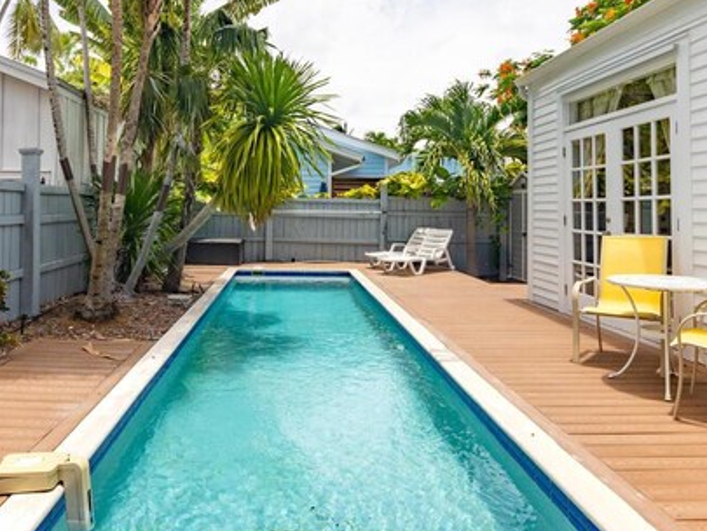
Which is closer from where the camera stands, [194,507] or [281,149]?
[194,507]

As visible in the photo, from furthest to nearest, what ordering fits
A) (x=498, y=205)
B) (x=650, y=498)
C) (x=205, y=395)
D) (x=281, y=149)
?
(x=498, y=205)
(x=281, y=149)
(x=205, y=395)
(x=650, y=498)

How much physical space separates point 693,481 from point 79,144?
352 inches

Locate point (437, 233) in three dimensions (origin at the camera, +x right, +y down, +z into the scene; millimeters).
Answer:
(1749, -695, 12356)

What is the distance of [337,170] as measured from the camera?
18.1m

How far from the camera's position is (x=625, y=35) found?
5.52 m

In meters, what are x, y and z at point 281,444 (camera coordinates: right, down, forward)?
(-0.43, 1.06, 3.44)

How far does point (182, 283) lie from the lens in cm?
937

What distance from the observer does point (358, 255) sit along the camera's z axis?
13.8 m

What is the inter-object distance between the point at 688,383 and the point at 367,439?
2329 millimetres

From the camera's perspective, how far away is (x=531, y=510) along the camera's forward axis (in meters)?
2.68

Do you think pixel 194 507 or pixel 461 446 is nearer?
pixel 194 507

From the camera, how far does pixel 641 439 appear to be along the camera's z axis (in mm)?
3122

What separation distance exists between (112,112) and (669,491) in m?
5.54

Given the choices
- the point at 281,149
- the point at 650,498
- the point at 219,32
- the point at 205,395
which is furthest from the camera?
the point at 219,32

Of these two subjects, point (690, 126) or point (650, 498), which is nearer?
point (650, 498)

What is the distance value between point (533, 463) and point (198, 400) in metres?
2.42

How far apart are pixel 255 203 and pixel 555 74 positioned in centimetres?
396

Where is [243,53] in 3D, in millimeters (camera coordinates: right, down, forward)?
(-1490, -2856, 7612)

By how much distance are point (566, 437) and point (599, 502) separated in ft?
2.41

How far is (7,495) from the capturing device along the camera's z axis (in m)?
2.30

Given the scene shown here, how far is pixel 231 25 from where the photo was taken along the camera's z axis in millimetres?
8391

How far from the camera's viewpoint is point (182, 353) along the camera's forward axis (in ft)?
17.5
